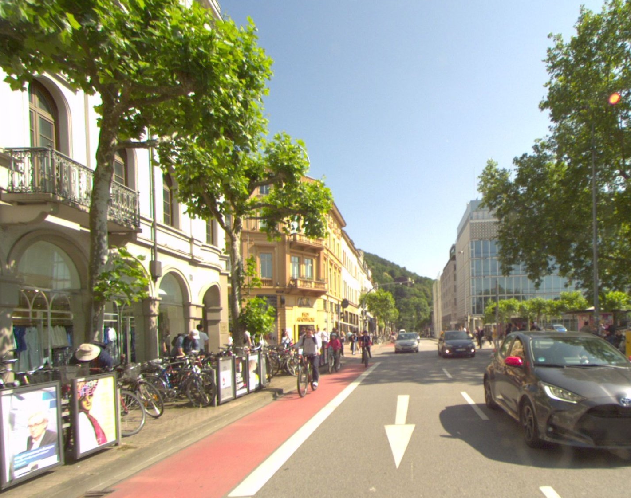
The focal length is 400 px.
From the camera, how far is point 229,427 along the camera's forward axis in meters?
7.45

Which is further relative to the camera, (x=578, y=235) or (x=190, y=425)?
(x=578, y=235)

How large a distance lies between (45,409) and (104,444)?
3.26 ft

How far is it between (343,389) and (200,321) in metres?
8.85

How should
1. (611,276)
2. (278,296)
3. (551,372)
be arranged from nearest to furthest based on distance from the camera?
(551,372) → (611,276) → (278,296)

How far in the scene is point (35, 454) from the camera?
4.59 m

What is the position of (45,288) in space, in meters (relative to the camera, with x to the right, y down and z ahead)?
(-7.13, 1.27, 12.98)

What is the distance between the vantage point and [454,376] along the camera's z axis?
12509 mm

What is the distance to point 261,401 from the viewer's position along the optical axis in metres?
9.59

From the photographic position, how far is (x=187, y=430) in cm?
699

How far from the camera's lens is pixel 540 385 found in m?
4.76

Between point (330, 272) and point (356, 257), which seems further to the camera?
point (356, 257)

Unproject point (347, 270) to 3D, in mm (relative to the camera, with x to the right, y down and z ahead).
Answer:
(4912, 3068, 58061)

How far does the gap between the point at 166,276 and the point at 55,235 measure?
4892 millimetres

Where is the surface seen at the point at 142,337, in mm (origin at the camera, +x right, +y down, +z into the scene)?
(-5502, 3008, 14601)

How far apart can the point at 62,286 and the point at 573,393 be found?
13282mm

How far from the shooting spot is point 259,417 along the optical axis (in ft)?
26.7

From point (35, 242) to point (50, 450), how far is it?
753cm

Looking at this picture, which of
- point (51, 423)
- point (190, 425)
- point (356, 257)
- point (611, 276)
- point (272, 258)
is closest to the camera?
point (51, 423)

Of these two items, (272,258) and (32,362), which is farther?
(272,258)

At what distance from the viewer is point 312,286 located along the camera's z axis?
39592 mm

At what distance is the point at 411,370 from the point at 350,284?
151 feet

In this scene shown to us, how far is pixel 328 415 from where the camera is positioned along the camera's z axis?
7.84 meters
